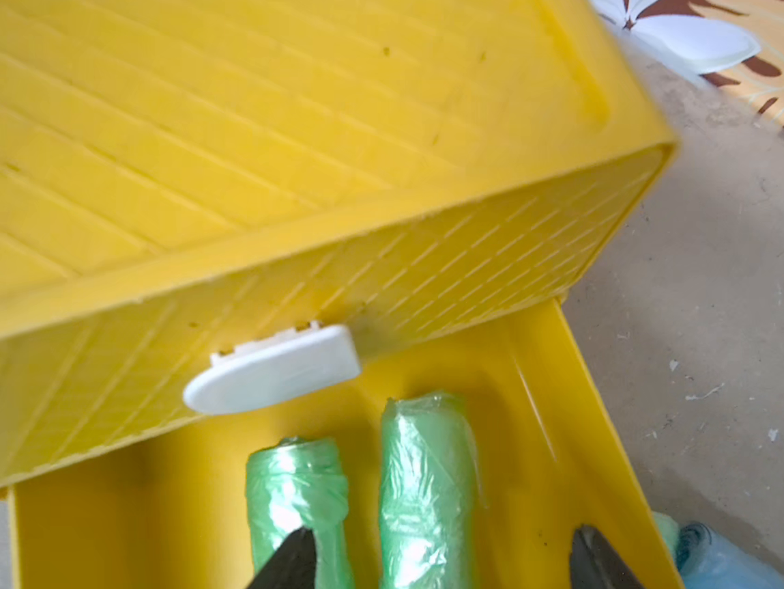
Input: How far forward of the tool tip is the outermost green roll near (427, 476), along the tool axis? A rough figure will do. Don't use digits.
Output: Six centimetres.
